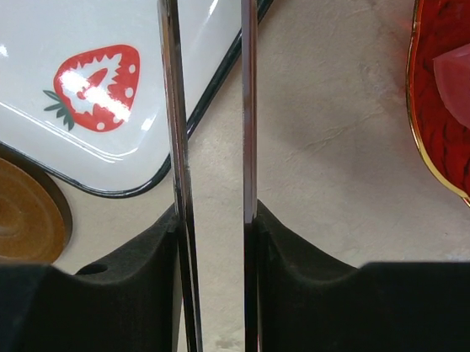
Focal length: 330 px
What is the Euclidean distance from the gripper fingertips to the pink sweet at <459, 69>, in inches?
About 5.0 inches.

